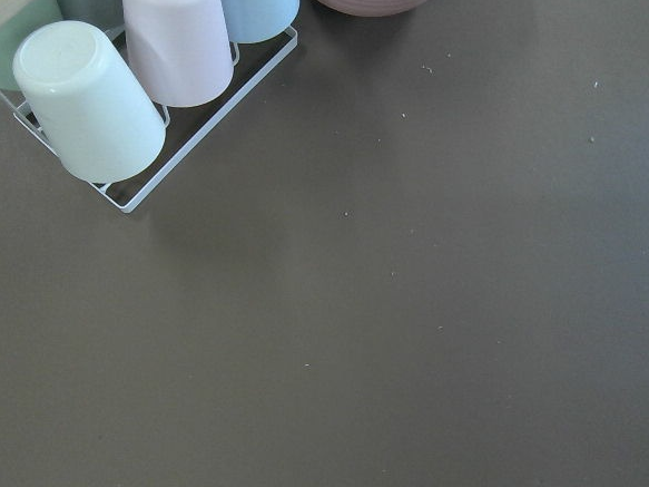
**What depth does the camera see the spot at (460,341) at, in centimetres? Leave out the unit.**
44.1

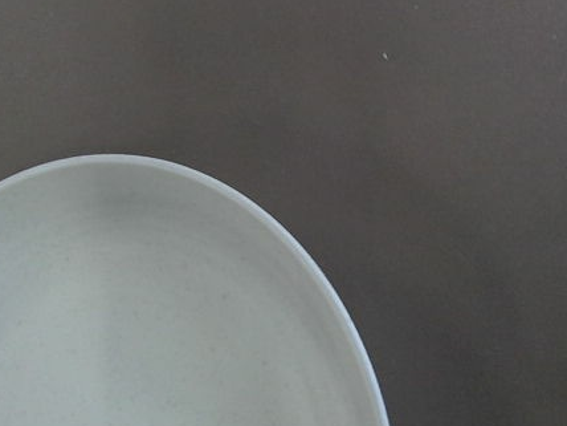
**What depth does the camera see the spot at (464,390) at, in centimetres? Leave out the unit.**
18.6

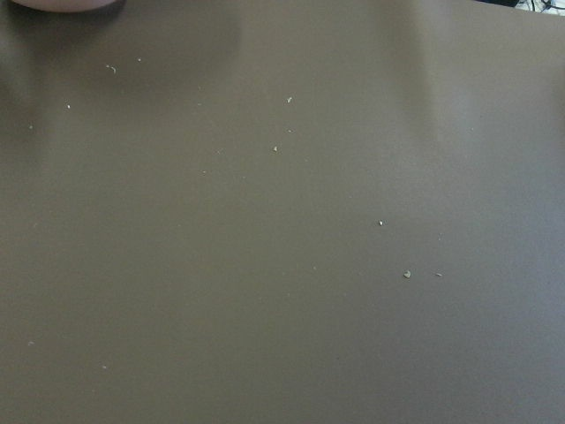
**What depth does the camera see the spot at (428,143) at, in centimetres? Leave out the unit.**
40.3

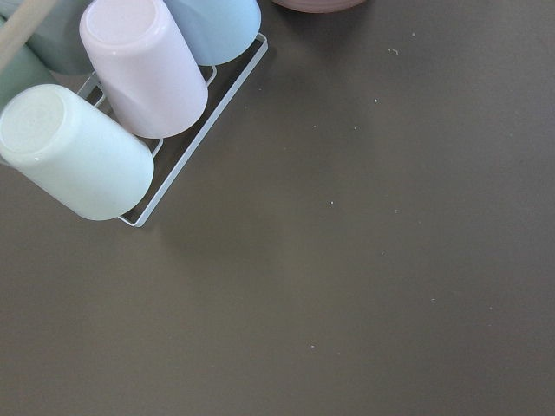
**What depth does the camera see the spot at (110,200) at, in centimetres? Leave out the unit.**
29.0

